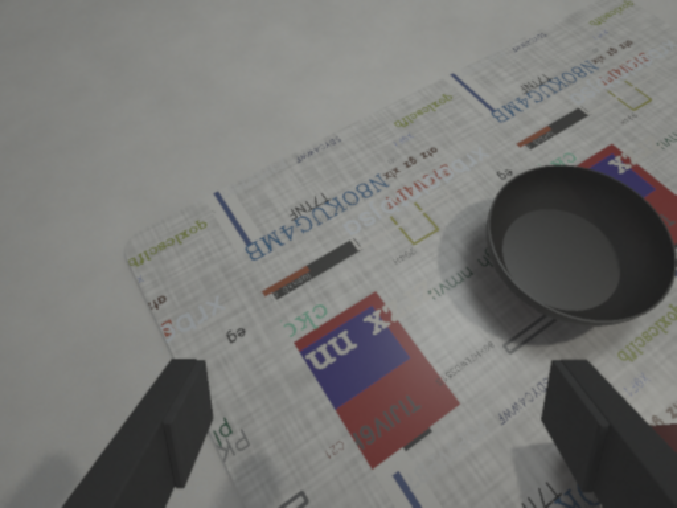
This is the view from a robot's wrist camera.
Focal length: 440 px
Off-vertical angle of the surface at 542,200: 50 degrees
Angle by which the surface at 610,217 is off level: 45 degrees
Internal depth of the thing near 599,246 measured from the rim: 26 mm
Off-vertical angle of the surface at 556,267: 90 degrees
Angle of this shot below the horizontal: 62 degrees
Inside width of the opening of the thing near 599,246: 102 mm
